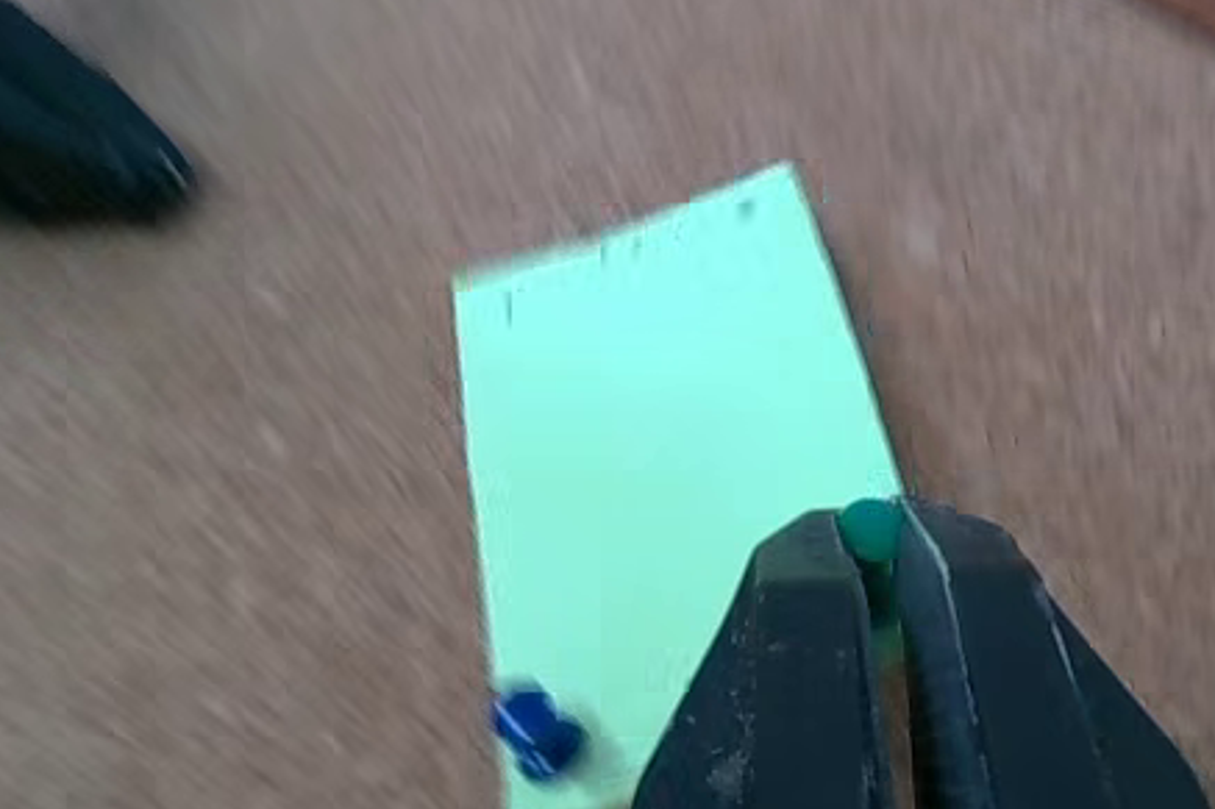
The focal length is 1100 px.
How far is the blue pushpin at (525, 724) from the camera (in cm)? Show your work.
Physical span ≈ 1.2 cm
Opposite edges: (496, 694), (570, 769)
Apparent span = √((570 - 496)² + (769 - 694)²) = 105 px
Distance = focal length · physical span / apparent span = 1100 · 1.2 / 105 = 12.6 cm
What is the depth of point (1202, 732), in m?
0.12
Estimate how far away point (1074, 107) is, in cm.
16.9
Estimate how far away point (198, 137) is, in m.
0.19
